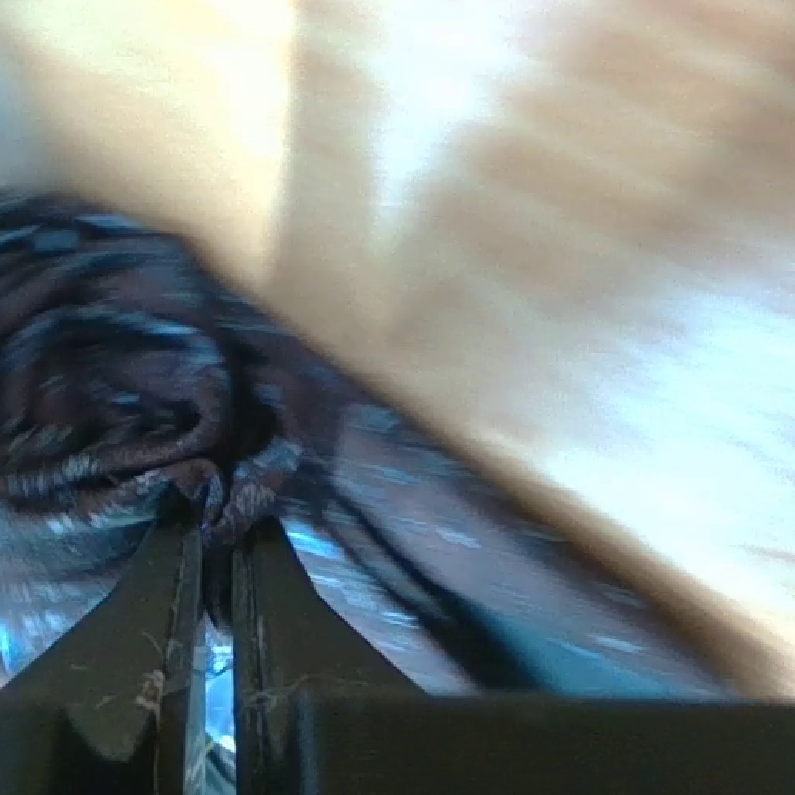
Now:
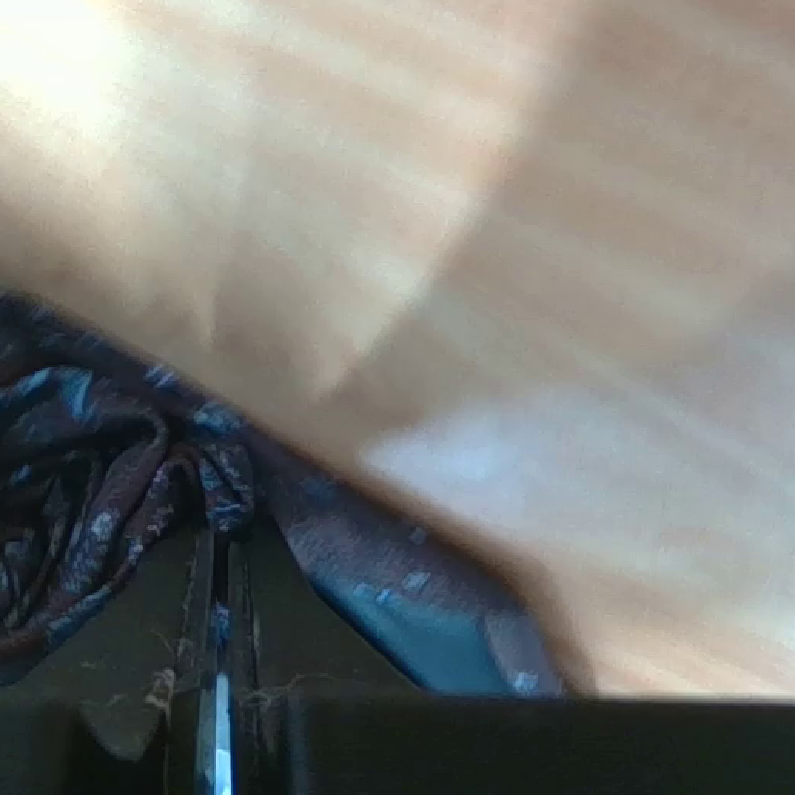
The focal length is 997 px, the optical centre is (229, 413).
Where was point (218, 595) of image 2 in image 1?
on the gripper
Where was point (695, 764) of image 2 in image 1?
on the gripper
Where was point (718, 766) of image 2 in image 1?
on the gripper
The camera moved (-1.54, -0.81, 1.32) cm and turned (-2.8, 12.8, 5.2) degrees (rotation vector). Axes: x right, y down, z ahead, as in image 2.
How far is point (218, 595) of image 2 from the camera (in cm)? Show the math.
Match in image 1: it moves with the camera, so can't triangulate
Depth by eye ~ 10.6 cm
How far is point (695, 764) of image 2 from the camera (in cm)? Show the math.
Match in image 1: it moves with the camera, so can't triangulate
Depth by eye ~ 3.3 cm
